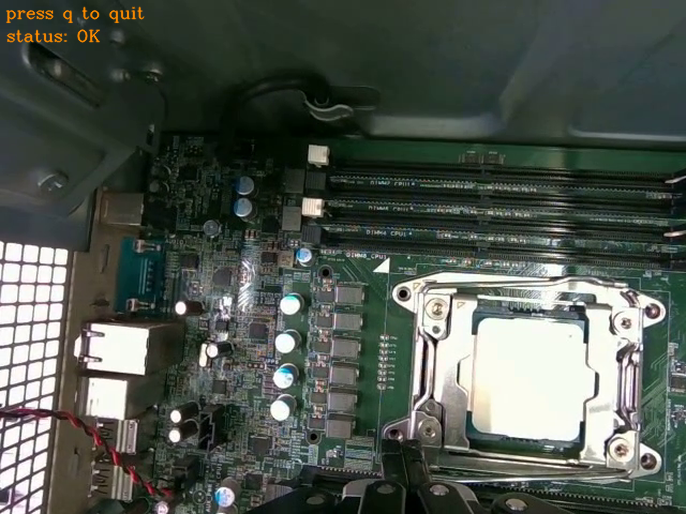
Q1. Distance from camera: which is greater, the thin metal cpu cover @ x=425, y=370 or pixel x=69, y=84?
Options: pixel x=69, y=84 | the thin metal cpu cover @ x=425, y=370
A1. the thin metal cpu cover @ x=425, y=370

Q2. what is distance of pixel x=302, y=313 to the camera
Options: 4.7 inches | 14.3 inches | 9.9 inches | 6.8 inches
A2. 6.8 inches

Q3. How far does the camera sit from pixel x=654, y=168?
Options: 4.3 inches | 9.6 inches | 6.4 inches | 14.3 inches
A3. 6.4 inches

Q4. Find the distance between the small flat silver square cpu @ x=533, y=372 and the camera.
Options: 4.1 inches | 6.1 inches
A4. 6.1 inches

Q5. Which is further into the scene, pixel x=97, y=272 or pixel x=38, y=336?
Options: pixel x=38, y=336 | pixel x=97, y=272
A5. pixel x=97, y=272

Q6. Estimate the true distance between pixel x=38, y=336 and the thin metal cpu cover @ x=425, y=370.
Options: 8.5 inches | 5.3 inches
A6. 5.3 inches

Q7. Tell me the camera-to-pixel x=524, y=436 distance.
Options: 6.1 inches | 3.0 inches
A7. 6.1 inches

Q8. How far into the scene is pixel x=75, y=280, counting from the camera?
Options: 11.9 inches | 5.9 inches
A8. 5.9 inches

